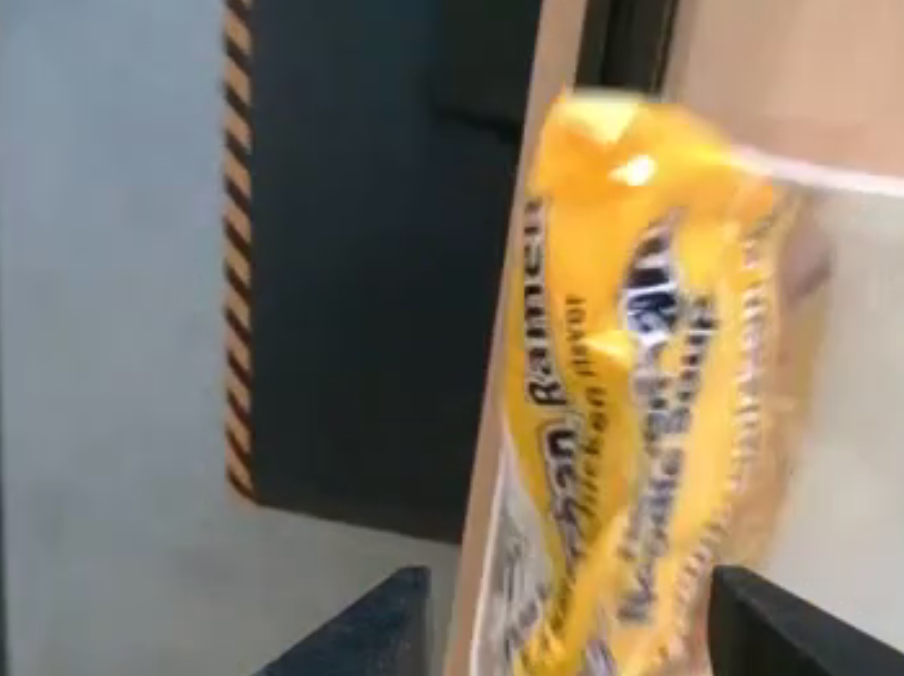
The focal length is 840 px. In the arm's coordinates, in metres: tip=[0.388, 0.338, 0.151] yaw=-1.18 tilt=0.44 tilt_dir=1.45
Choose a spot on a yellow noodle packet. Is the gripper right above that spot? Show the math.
Yellow noodle packet: pixel (626, 421)
Spot straight below the gripper: (636, 532)
Offset right in the picture ≈ -0.003 m
Offset up in the picture ≈ 0.020 m
Picture right, in the arm's axes = (cos(yaw), sin(yaw)) = (cos(-1.18), sin(-1.18)) = (0.381, -0.925)
Picture up, in the arm's axes = (-sin(yaw), cos(yaw)) = (0.925, 0.381)
Move = offset right × picture right + offset up × picture up = -0.003 × (0.381, -0.925) + 0.020 × (0.925, 0.381) = (0.017, 0.010) m
Target = tip + move = (0.388, 0.338) + (0.017, 0.010) = (0.405, 0.348) m
Length of the move = √(0.017² + 0.010²) = 0.01972 m
Lined up (within 0.02 m)? 0.01972 < 0.02, so yes
